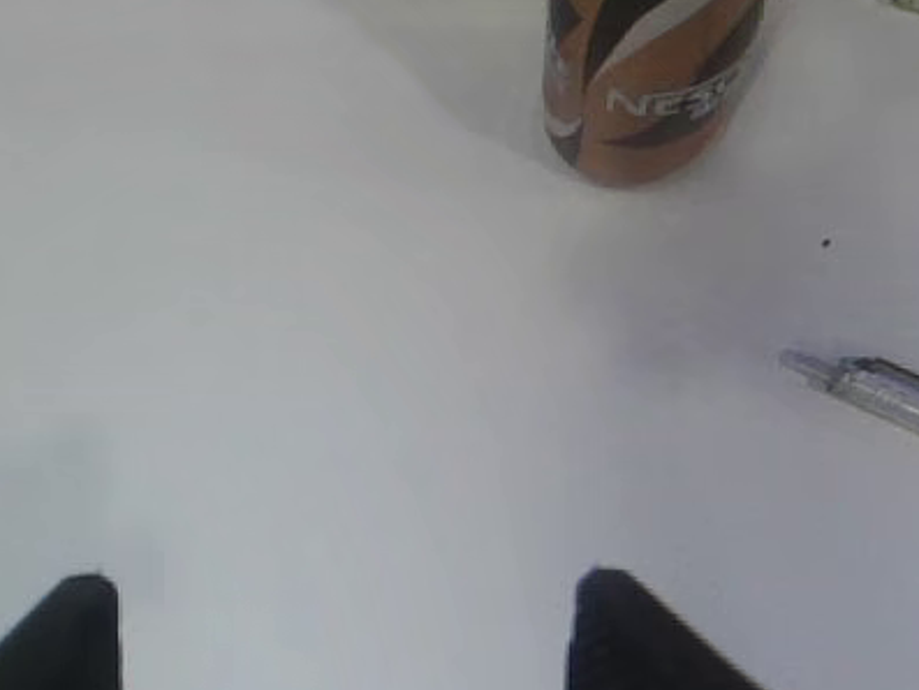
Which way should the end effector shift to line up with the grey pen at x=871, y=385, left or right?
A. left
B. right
B. right
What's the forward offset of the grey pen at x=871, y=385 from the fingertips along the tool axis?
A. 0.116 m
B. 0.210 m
B. 0.210 m
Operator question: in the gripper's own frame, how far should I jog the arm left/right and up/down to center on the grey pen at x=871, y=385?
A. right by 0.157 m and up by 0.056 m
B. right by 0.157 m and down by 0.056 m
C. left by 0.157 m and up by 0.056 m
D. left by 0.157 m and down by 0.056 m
B. right by 0.157 m and down by 0.056 m
